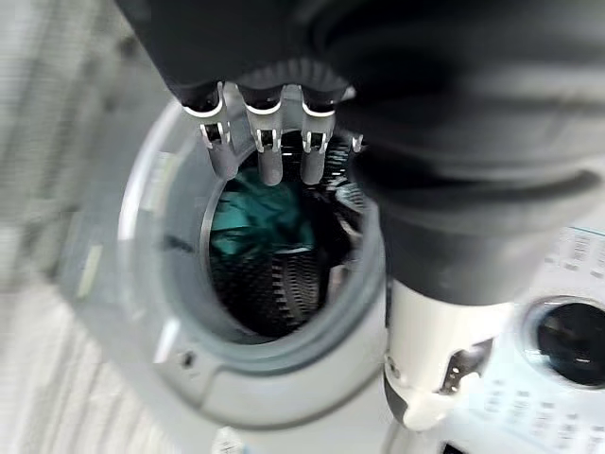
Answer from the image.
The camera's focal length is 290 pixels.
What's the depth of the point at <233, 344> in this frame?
Measured from the camera, the point at <233, 344> is 0.338 meters away.
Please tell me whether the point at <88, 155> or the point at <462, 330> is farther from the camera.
Looking at the point at <88, 155> and the point at <462, 330>, the one further back is the point at <88, 155>.
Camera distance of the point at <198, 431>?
The depth of the point at <198, 431> is 0.337 meters.
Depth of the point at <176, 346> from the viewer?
By my estimate, the point at <176, 346> is 0.379 meters from the camera.
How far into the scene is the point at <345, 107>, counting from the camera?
The camera depth at the point at <345, 107> is 0.064 meters.
